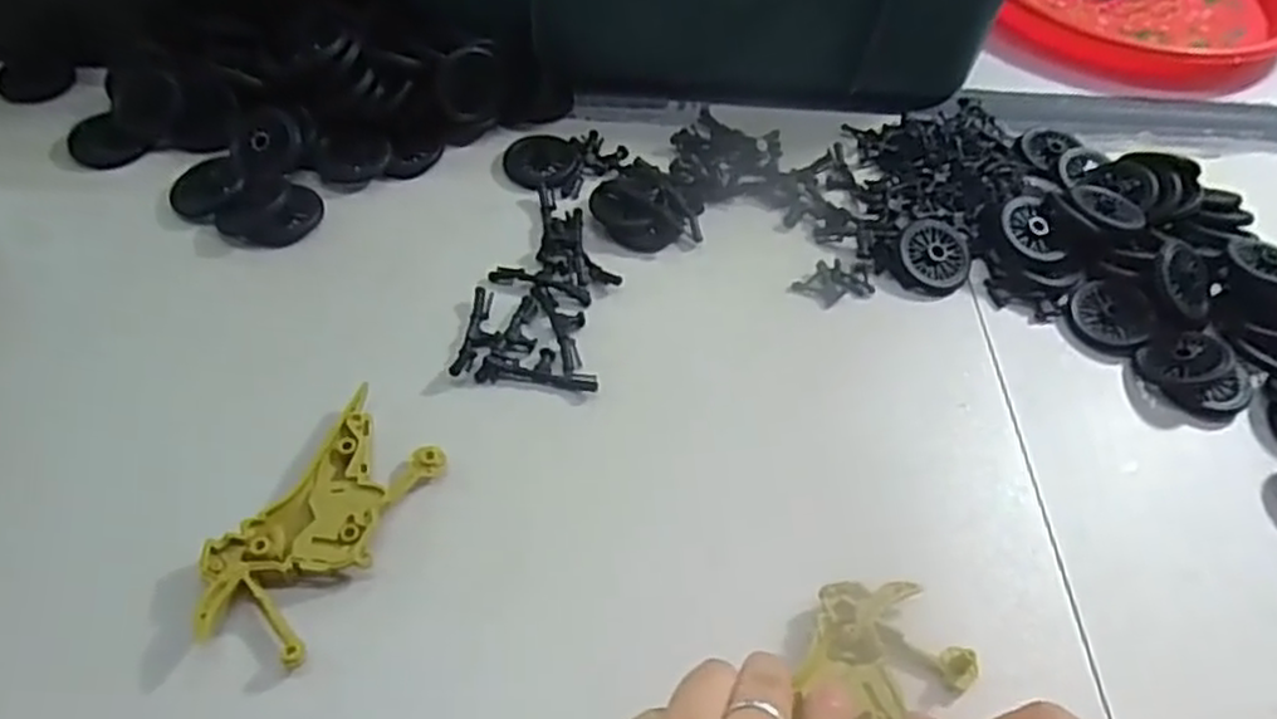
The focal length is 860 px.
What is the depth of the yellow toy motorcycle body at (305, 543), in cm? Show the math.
Edges: (368, 389), (194, 624)
Real span ≈ 10.7 cm
Span in pixels = sqrt((368 - 194)^2 + (624 - 389)^2) = 292 px
Distance from the camera = focal length * real span / span in pixels = 860 * 10.7 / 292 = 31.5 cm
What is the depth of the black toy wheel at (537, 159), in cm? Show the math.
Edges: (502, 162), (581, 162)
Real span ≈ 4.1 cm
Span in pixels = 581 - 502 = 79 px
Distance from the camera = focal length * real span / span in pixels = 860 * 4.1 / 79 = 44.6 cm
